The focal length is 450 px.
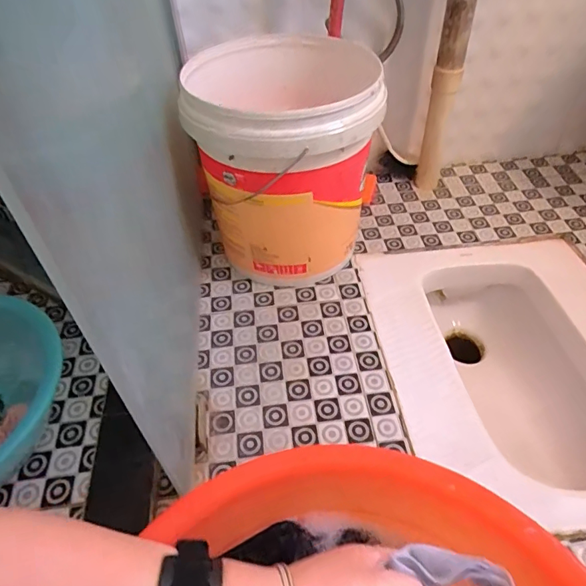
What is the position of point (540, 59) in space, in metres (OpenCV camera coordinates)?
(0.460, -0.434, 0.837)

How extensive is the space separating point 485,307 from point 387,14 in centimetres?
54.3

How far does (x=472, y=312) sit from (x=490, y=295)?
51 mm

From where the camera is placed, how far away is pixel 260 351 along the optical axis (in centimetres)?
71.2

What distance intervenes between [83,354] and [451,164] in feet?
2.641

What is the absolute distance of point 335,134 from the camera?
1.859 ft

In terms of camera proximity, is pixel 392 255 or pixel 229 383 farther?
pixel 392 255

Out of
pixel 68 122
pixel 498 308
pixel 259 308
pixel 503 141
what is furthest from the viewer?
pixel 503 141

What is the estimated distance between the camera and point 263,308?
766 mm

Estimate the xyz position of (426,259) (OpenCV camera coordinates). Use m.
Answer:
(0.244, -0.061, 0.825)

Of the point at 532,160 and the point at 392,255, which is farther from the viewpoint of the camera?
the point at 532,160

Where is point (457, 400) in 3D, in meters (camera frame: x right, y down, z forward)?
(0.230, 0.150, 0.629)

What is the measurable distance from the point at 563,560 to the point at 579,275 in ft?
1.787

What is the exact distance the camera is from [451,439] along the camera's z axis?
604 mm

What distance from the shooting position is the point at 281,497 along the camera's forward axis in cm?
45.8

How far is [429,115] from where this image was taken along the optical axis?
843 mm

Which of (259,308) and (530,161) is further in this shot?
(530,161)

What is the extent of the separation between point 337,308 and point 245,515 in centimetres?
38.5

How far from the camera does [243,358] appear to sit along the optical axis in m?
0.705

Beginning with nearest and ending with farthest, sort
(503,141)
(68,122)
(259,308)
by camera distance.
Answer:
(68,122) → (259,308) → (503,141)

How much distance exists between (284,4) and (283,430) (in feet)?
2.269

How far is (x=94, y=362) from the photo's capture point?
0.684 meters

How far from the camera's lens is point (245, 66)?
684 mm
